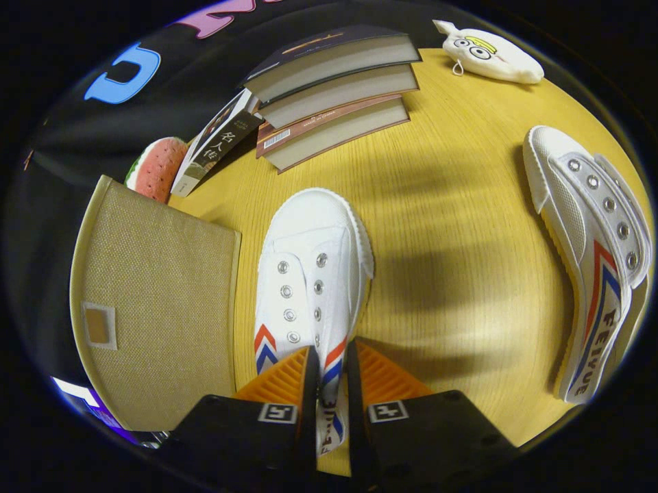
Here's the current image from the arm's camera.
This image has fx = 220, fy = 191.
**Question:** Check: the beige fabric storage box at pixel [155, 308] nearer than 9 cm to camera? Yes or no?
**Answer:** no

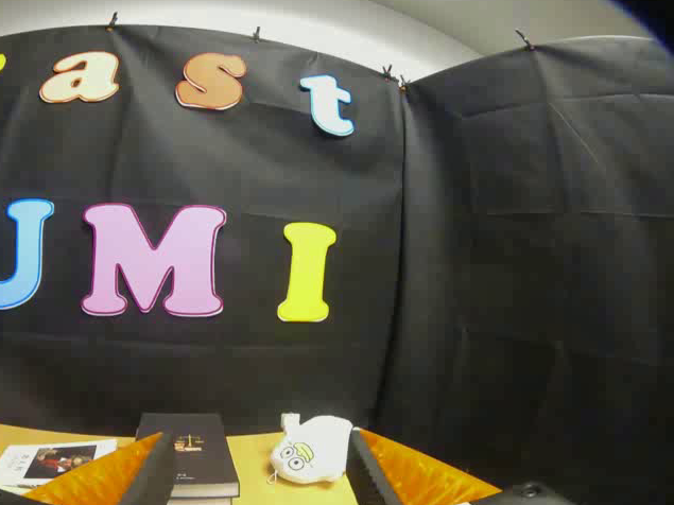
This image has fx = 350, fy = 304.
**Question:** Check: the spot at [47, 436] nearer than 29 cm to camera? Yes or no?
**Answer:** no

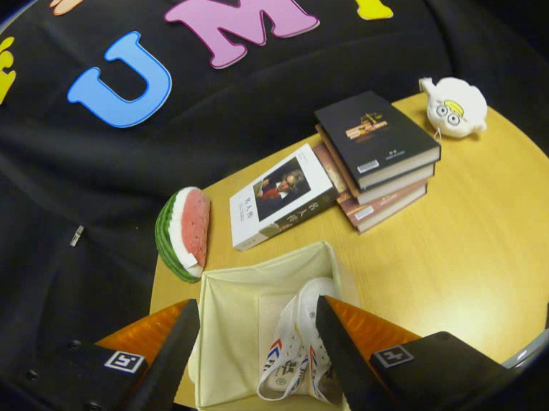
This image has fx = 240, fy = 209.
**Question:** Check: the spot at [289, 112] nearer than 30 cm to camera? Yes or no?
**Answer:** no

